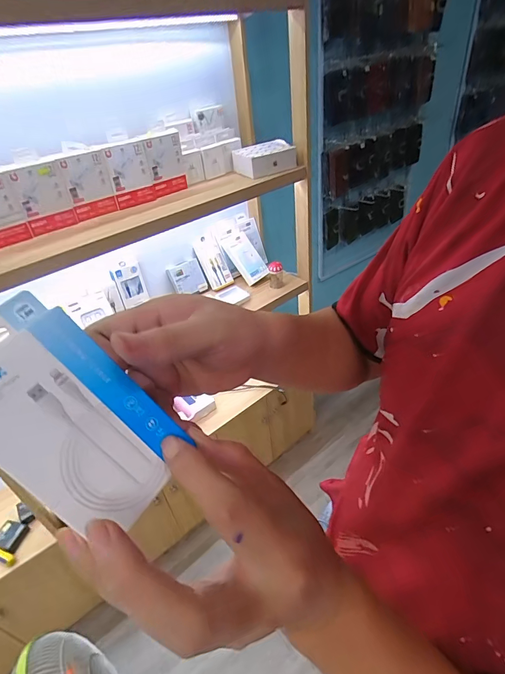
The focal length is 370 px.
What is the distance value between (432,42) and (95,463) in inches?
75.43

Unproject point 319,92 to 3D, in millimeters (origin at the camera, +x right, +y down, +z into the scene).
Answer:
(237, -867, 1304)

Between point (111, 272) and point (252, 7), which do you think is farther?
point (111, 272)

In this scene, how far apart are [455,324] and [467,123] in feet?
7.433

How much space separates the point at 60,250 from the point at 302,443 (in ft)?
4.407

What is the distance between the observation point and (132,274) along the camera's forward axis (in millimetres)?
1124

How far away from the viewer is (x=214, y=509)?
17.6 centimetres

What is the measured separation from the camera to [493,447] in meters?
0.220

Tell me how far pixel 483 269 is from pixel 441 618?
251 millimetres

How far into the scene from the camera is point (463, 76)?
175.0 cm

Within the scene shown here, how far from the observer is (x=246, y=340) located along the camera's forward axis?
0.251 meters

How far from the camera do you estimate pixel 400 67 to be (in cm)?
139.7

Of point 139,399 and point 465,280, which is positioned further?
point 465,280

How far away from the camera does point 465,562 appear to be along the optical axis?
9.75 inches

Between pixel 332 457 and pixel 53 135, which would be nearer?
pixel 53 135

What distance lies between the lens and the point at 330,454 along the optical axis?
1.612 m

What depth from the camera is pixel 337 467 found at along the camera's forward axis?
1.562m

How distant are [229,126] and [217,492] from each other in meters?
1.146

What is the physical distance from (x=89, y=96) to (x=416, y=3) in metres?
1.168

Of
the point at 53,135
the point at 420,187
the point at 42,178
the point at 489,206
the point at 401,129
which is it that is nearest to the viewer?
the point at 489,206

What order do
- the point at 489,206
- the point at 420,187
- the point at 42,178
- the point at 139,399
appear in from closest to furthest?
the point at 139,399
the point at 489,206
the point at 42,178
the point at 420,187

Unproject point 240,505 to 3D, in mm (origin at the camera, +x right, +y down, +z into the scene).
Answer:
(-6, 82, 179)

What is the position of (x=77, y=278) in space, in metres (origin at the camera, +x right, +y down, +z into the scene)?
(-0.480, -0.161, 1.008)
